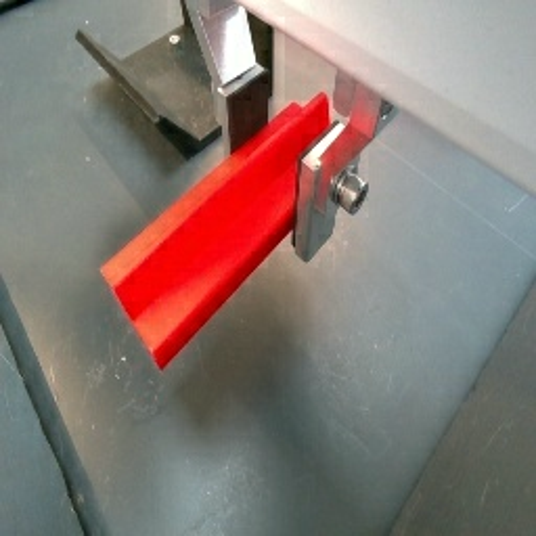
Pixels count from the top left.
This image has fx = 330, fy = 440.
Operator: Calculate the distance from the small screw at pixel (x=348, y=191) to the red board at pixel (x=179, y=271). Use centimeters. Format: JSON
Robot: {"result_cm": 6.8}
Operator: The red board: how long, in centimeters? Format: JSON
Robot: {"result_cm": 11.2}
